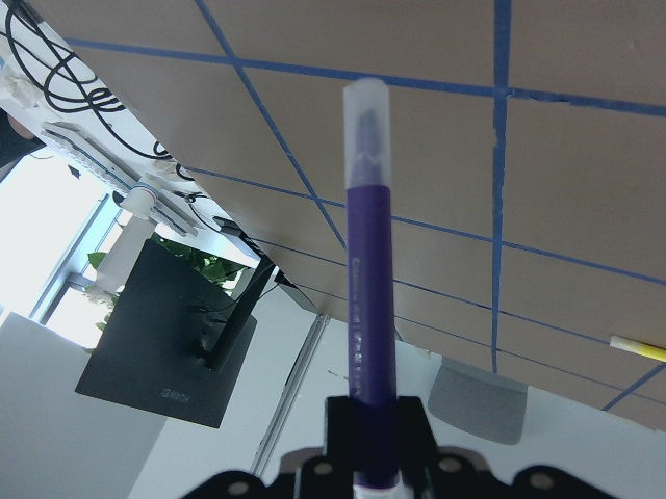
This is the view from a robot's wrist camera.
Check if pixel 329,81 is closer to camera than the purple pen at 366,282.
no
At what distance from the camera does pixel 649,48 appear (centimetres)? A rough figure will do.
Depth: 27 centimetres.
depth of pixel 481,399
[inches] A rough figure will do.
86 inches, roughly.
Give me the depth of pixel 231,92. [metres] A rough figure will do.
I'd say 0.49 metres.
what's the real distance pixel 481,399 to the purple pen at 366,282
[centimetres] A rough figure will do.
224 centimetres
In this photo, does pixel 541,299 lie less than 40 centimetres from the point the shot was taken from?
no
